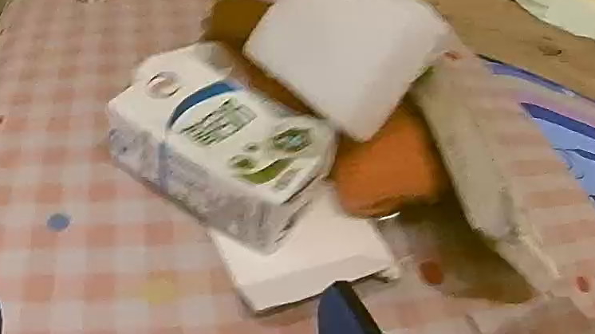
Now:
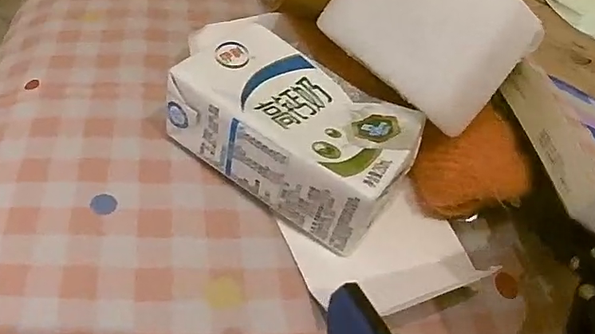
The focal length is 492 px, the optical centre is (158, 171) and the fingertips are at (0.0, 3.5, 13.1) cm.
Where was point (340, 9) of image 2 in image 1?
[261, 35]
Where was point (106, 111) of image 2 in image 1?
[61, 140]
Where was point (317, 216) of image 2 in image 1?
[239, 221]
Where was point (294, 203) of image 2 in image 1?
[217, 211]
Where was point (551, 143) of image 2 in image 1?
[459, 144]
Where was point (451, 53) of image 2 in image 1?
[356, 68]
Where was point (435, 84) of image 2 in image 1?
[341, 97]
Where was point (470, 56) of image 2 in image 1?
[373, 69]
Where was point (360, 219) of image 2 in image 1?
[276, 222]
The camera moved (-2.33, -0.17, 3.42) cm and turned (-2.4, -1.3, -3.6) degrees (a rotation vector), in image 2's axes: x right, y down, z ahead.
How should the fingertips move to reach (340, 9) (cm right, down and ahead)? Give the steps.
In image 1: (261, 35)
Lens distortion: too large to triangulate
Depth by eye ≈ 23.5 cm
Right of the camera ≈ 9.5 cm
Down from the camera ≈ -8.4 cm
From the fingertips = (right, down, depth) - fingertips = (9.5, -8.4, 23.5) - (0.0, 3.5, 13.1) = (9.5, -11.9, 10.4) cm
Between the fingers? no
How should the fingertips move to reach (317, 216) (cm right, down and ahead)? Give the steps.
In image 1: (239, 221)
Lens distortion: too large to triangulate
Depth by eye ≈ 19.3 cm
Right of the camera ≈ 6.5 cm
Down from the camera ≈ 1.8 cm
From the fingertips = (right, down, depth) - fingertips = (6.5, 1.8, 19.3) - (0.0, 3.5, 13.1) = (6.5, -1.7, 6.2) cm
Between the fingers? no
